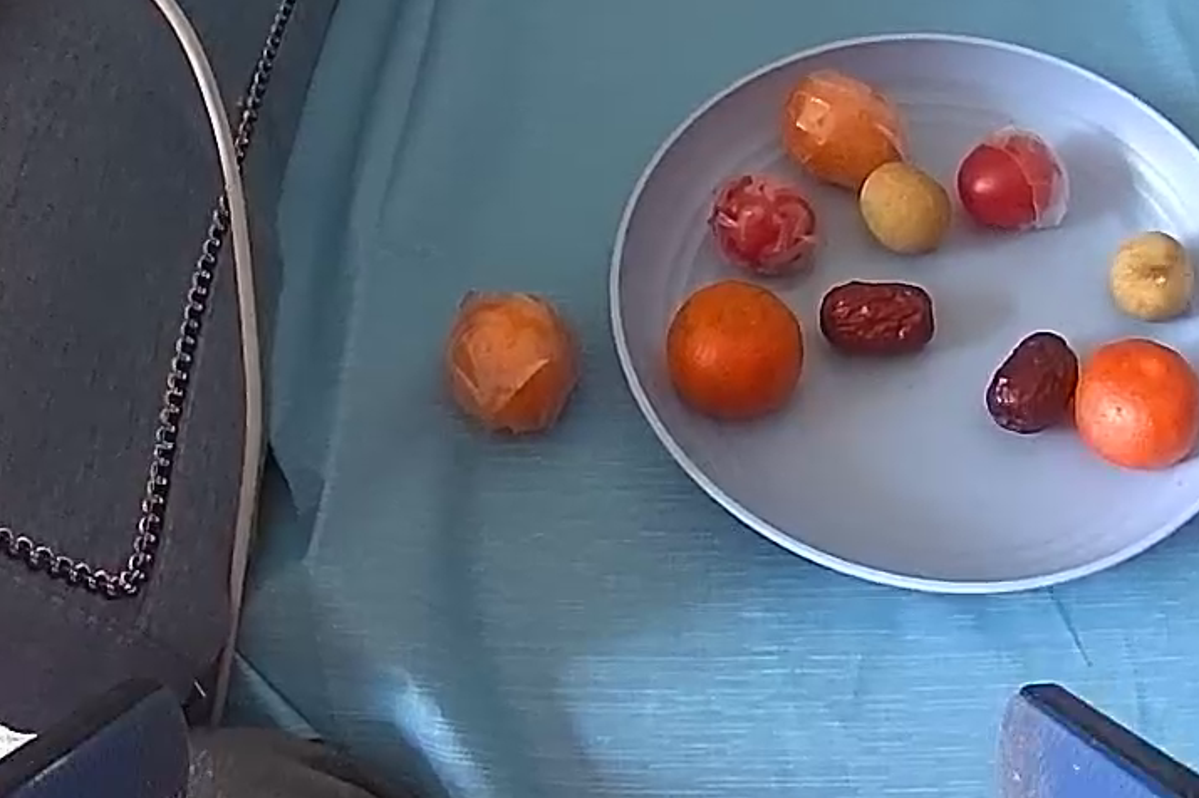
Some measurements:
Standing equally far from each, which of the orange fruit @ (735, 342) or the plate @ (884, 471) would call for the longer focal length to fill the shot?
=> the orange fruit
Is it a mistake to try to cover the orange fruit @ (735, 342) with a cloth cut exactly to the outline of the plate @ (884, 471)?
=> no
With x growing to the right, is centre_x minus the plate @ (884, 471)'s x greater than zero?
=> no
